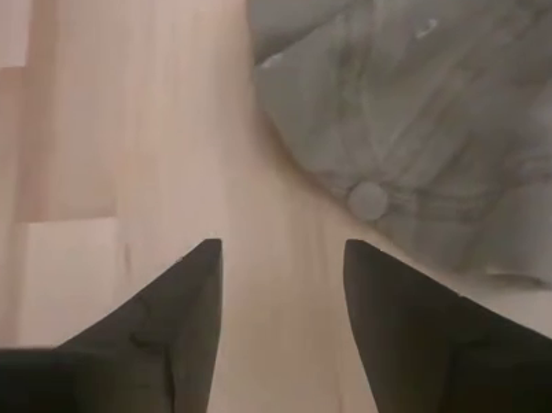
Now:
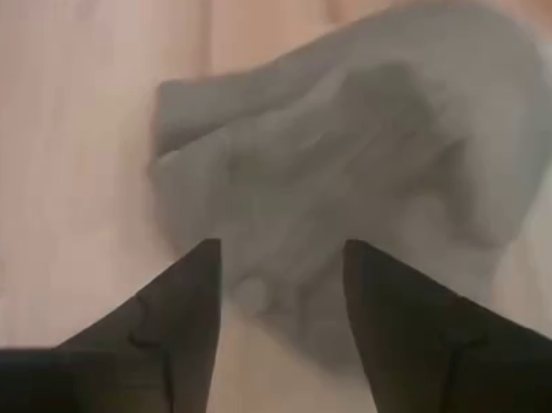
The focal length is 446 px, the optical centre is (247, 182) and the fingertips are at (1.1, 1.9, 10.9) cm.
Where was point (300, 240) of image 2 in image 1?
[416, 140]
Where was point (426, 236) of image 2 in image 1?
out of view
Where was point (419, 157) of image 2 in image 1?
out of view
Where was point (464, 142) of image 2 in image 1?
out of view
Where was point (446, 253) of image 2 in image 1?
out of view
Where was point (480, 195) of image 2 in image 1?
out of view
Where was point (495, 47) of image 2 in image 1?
out of view
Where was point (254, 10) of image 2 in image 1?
out of view
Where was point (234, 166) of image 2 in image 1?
[344, 63]
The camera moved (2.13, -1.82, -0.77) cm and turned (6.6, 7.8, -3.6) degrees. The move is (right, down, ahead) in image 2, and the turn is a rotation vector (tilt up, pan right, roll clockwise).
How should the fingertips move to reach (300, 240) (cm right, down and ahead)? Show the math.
In image 1: (416, 140)
Lens distortion: small
Without the rotation = (416, 140) rotated by (-6.6, -7.8, 3.6) degrees = (350, 201)
Shift in x = 350 - 300 = 50 px
Pixels from centre = 350 - 247 = 103 px
Depth = (focal length * move right - pixels from centre * move ahead) / shift = (446 * 2.13 - 103 * (-0.77)) / 50 = (949.98 - (-79.31)) / 50 = 1029.29 / 50 = 20.6 cm
Right of the camera = (x - centre x) * depth / focal length = (300 - 247) * 20.6 / 446 = 2.4 cm
Down from the camera = (y - centre y) * depth / focal length = (240 - 182) * 20.6 / 446 = 2.7 cm
From the fingertips = (right, down, depth) - fingertips = (2.4, 2.7, 20.6) - (1.1, 1.9, 10.9) = (1.3, 0.8, 9.7) cm
Would the fingertips close on that exact spot? no
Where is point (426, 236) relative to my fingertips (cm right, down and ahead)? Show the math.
In image 1: out of view, so can't triangulate
Depth by eye: about 17.7 cm
Right of the camera = (x - centre x) * depth / focal length = (426 - 247) * 17.7 / 446 = 7.1 cm
Down from the camera = (y - centre y) * depth / focal length = (236 - 182) * 17.7 / 446 = 2.1 cm
From the fingertips = (right, down, depth) - fingertips = (7.1, 2.1, 17.7) - (1.1, 1.9, 10.9) = (6.0, 0.2, 6.8) cm
Would the fingertips close on that exact spot? no
